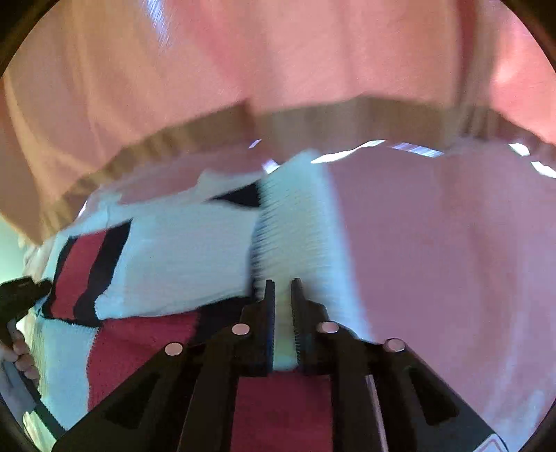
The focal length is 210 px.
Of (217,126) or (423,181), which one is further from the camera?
(217,126)

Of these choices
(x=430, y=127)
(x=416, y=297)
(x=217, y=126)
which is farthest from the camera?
(x=217, y=126)

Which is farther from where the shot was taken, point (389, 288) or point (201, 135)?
point (201, 135)

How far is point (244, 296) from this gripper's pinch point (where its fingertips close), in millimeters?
34

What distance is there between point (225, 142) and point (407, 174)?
260mm

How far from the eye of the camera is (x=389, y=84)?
0.184m

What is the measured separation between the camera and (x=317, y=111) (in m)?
0.207

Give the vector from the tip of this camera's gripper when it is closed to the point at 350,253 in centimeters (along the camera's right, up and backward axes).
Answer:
(6.1, 2.0, -4.6)

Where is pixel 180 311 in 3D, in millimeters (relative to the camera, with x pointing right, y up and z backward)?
(-78, -62, -152)

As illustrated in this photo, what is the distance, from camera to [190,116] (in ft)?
0.820

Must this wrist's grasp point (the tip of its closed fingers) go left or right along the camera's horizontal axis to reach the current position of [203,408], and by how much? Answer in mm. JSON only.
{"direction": "left", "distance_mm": 22}

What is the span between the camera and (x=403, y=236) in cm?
17.4

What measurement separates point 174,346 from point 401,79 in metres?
0.310

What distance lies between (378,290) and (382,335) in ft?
0.119

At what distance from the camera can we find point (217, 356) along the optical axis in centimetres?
6.4

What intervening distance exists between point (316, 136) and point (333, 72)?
3.23 inches

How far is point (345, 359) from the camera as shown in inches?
2.40

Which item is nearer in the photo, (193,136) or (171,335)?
(171,335)

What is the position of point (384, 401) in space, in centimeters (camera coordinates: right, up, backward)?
(3.8, -5.9, -5.2)

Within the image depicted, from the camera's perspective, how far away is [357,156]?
0.876 feet

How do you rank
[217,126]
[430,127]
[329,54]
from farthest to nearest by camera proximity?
[217,126] > [430,127] > [329,54]

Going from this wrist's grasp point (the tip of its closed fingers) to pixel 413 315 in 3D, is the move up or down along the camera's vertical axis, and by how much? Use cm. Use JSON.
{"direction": "down", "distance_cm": 2.3}

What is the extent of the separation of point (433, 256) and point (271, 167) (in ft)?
0.680

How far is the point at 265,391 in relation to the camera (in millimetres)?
104

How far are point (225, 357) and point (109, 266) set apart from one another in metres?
0.198

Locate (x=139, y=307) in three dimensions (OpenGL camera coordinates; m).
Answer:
(-0.123, -0.066, -0.156)

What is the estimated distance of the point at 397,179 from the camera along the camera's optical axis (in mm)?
230
